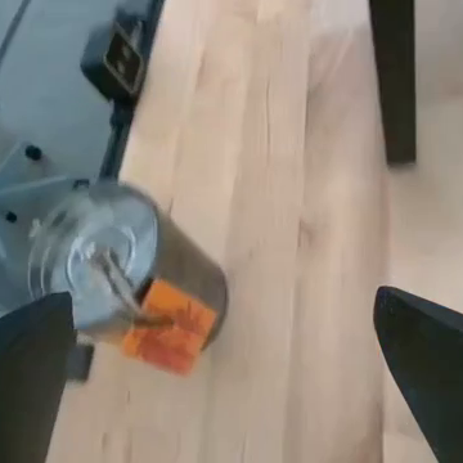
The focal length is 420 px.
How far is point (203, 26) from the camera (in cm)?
38.2
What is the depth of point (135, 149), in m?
0.35
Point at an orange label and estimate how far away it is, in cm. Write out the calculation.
Location: (167, 346)
Edges: (153, 363), (188, 295)
Apparent size = √((188 - 153)² + (363 - 295)²) = 76 px
Physical size ≈ 3.5 cm
Distance from the camera = focal length · physical size / apparent size = 420 · 3.5 / 76 = 19.3 cm
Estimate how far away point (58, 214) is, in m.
0.22
